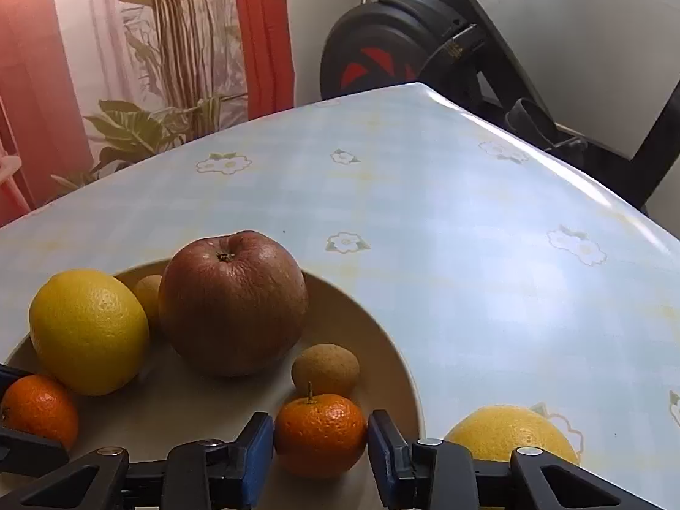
**Question:** To widen the gap between the red apple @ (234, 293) and the tangerine @ (36, 404), which way in the picture should the red apple be slid, right or left?
**Answer:** right

**Question:** A tool is carried from the tangerine @ (36, 404) straight over to the red apple. Does it head right or left in the picture?
**Answer:** right

